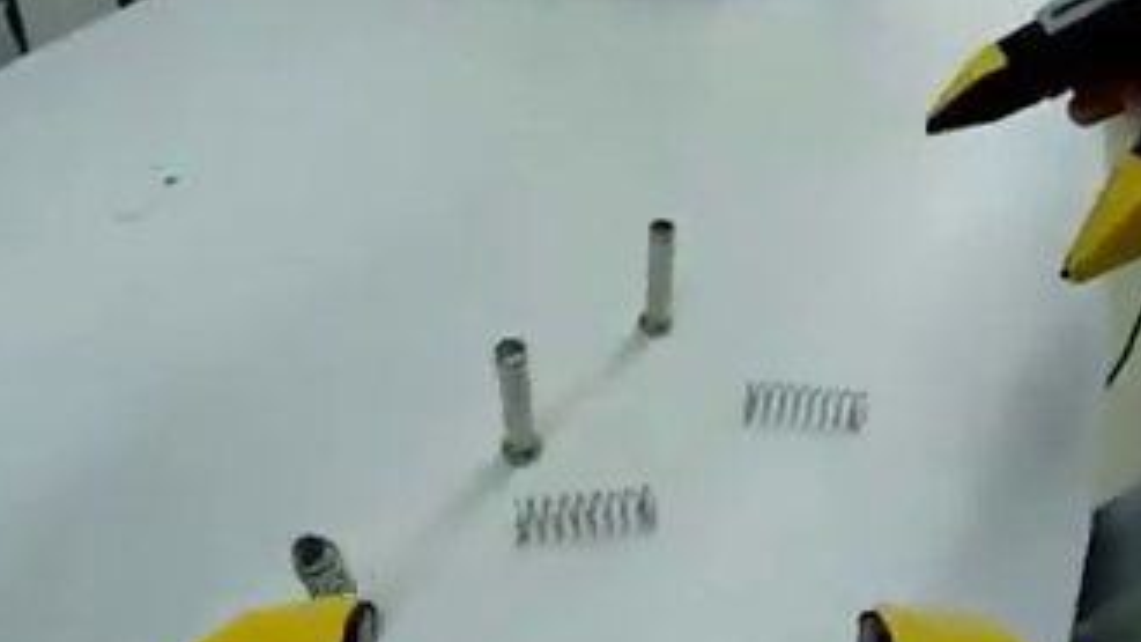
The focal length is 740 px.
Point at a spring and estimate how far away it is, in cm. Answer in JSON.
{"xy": [584, 515], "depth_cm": 26.8}
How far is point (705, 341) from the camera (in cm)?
34.4
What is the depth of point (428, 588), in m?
0.240
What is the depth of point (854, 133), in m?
0.512
